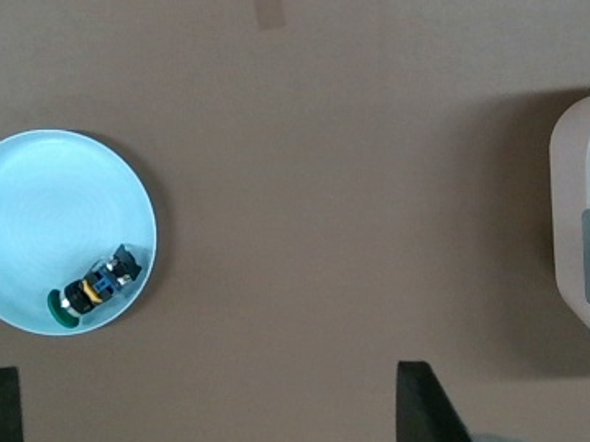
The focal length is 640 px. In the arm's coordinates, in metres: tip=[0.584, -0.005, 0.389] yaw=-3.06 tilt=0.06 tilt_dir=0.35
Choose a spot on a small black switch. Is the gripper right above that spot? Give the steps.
Small black switch: pixel (97, 283)
Spot straight below the gripper: (268, 160)
Offset right in the picture ≈ -0.145 m
Offset up in the picture ≈ -0.097 m
Picture right, in the arm's axes = (cos(yaw), sin(yaw)) = (cos(-3.06), sin(-3.06)) = (-0.997, -0.082)
Picture up, in the arm's axes = (-sin(yaw), cos(yaw)) = (0.082, -0.997)
Move = offset right × picture right + offset up × picture up = -0.145 × (-0.997, -0.082) + (-0.097) × (0.082, -0.997) = (0.137, 0.109) m
Target = tip + move = (0.584, -0.005) + (0.137, 0.109) = (0.721, 0.104) m
Distance to move = √(0.137² + 0.109²) = 0.175 m
Lined up (within 0.02 m)? 0.175 ≥ 0.02, so no
